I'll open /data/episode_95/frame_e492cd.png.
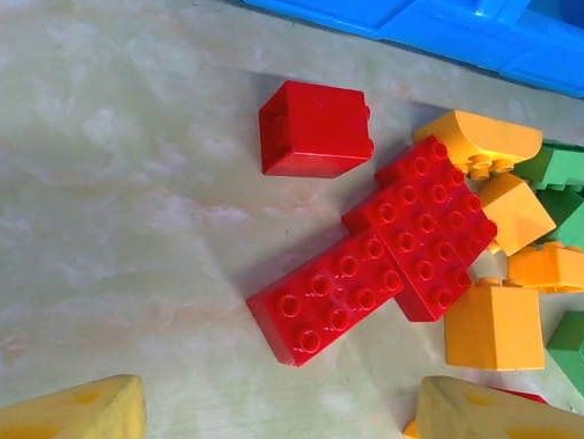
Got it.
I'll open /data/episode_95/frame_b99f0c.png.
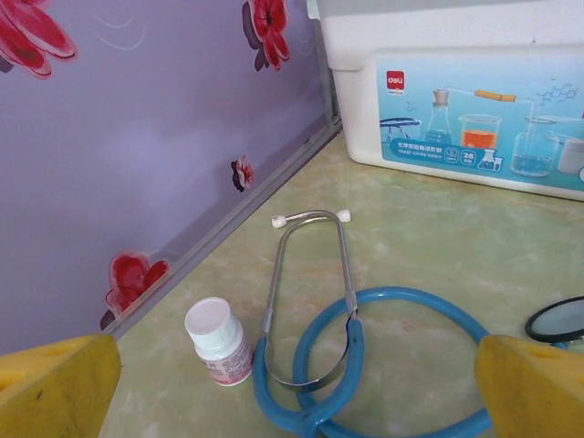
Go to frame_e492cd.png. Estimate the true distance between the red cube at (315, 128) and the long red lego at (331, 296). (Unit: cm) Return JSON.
{"answer_cm": 7}

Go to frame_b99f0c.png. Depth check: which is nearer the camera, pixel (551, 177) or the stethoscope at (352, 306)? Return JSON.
{"answer": "stethoscope at (352, 306)"}

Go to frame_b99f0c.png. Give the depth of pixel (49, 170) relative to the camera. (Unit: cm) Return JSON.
{"answer_cm": 27}

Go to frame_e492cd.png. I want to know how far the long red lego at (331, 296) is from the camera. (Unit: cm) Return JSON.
{"answer_cm": 19}

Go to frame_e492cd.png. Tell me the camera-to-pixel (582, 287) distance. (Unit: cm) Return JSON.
{"answer_cm": 25}

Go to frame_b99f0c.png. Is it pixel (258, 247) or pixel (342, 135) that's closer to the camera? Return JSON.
{"answer": "pixel (258, 247)"}

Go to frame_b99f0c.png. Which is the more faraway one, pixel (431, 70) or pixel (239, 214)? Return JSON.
{"answer": "pixel (239, 214)"}

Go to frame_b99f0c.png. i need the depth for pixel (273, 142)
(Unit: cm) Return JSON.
{"answer_cm": 48}

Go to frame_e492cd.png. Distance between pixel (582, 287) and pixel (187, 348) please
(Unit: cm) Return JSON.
{"answer_cm": 21}

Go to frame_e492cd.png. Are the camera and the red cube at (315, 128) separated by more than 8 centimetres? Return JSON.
{"answer": true}

